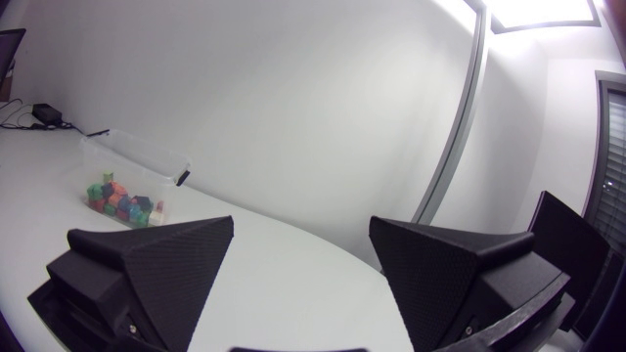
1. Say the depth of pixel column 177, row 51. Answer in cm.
66.4
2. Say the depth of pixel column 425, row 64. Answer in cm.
78.3
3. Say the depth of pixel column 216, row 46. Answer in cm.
68.3
